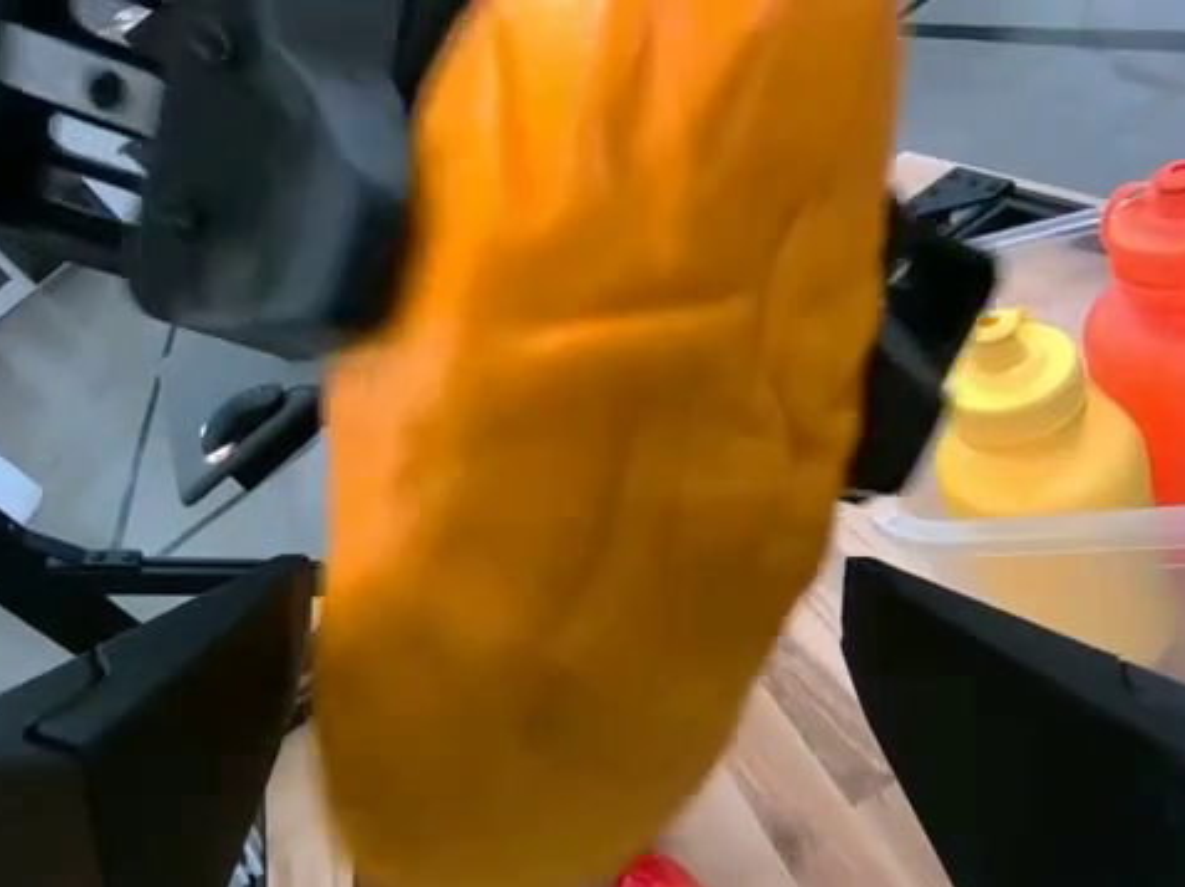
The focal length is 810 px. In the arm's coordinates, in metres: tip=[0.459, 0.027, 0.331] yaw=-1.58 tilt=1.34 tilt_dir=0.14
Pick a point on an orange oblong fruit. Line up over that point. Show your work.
Orange oblong fruit: pixel (594, 401)
Going straight down, the gripper lands at: (578, 586)
Gap right in the picture: about 0.019 m
Gap up in the picture: about -0.015 m (measured in the arm's xy plane; from this camera angle, the point appears above the landing spot)
Picture right, in the arm's axes = (cos(yaw), sin(yaw)) = (cos(-1.58), sin(-1.58)) = (-0.009, -1.000)
Picture up, in the arm's axes = (-sin(yaw), cos(yaw)) = (1.000, -0.009)
Move = gap right * picture right + gap up * picture up = 0.019 * (-0.009, -1.000) + (-0.015) * (1.000, -0.009) = (-0.015, -0.019) m
New position = tip + move = (0.459, 0.027) + (-0.015, -0.019) = (0.444, 0.008) m
Length of the move = sqrt((-0.015)^2 + (-0.019)^2) = 0.024 m
Lined up before the move (within 0.02 m)? 0.024 >= 0.02, so no
